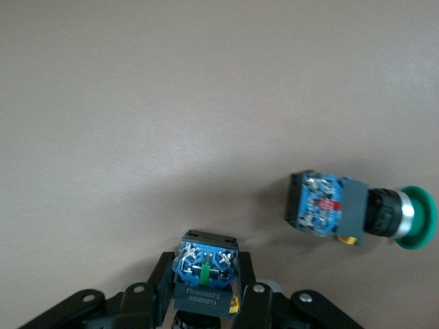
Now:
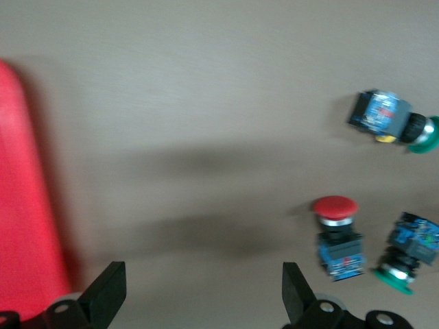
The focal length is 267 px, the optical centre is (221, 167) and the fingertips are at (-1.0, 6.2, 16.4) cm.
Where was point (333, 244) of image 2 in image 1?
out of view
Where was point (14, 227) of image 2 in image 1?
out of view
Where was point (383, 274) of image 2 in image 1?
out of view
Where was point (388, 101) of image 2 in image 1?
[326, 187]
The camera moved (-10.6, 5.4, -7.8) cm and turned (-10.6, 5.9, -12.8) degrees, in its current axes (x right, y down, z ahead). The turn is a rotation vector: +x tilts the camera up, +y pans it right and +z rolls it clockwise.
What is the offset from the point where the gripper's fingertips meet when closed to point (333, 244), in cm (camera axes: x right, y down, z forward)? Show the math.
Same point in image 1: out of view, so can't triangulate
Estimated depth ~ 25.6 cm
Right of the camera = (x - centre x) * depth / focal length = (333 - 221) * 25.6 / 267 = 10.7 cm
Down from the camera = (y - centre y) * depth / focal length = (244 - 167) * 25.6 / 267 = 7.4 cm
Offset = (right, down, depth) - fingertips = (10.7, 7.4, 25.6) - (-1.0, 6.2, 16.4) = (11.7, 1.2, 9.2) cm
Between the fingers? no
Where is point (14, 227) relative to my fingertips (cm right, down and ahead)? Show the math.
Same point in image 1: out of view, so can't triangulate
Estimated depth ~ 24.2 cm
Right of the camera ~ -19.0 cm
Down from the camera ~ 5.6 cm
Offset = (right, down, depth) - fingertips = (-19.0, 5.6, 24.2) - (-1.0, 6.2, 16.4) = (-18.0, -0.6, 7.8) cm
Between the fingers? no
